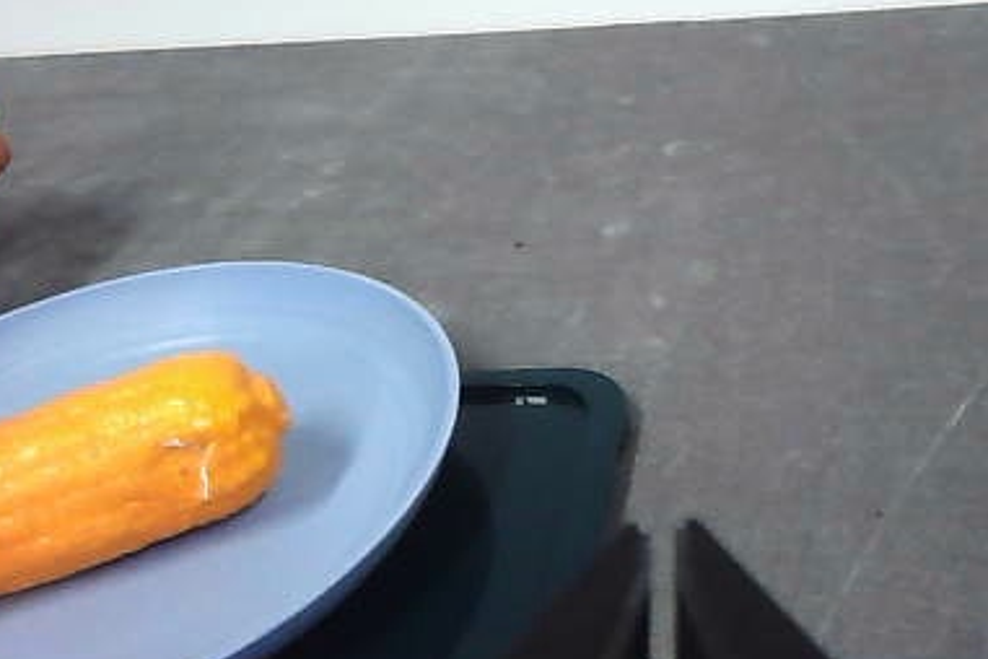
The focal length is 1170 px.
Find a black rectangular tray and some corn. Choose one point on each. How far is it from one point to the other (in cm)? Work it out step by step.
Black rectangular tray: pixel (522, 502), depth ≈ 33.2 cm
Corn: pixel (3, 507), depth ≈ 29.0 cm
Gap across the image ≈ 12.3 cm
Depth gap = 33.2 − 29.0 = 4.2 cm
Total distance = √(gap across the image² + depth gap²) = √(12.3² + 4.2²) = 13.0 cm
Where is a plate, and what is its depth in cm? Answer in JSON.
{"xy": [79, 657], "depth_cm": 29.0}
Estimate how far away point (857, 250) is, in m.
0.445
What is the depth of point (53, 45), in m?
0.760
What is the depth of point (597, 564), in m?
0.109
